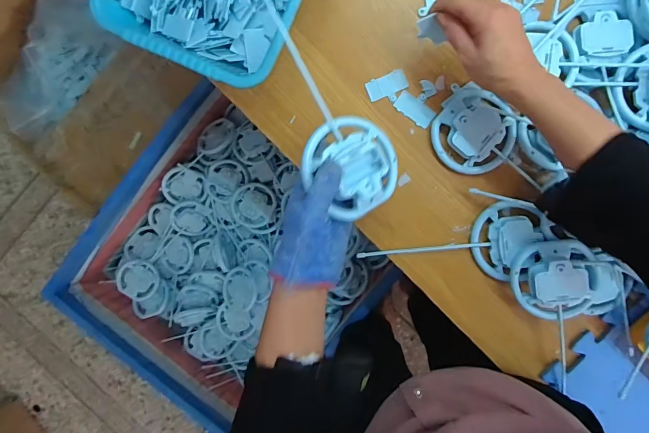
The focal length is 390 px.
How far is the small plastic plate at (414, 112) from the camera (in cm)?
49.5
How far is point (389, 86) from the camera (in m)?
0.49
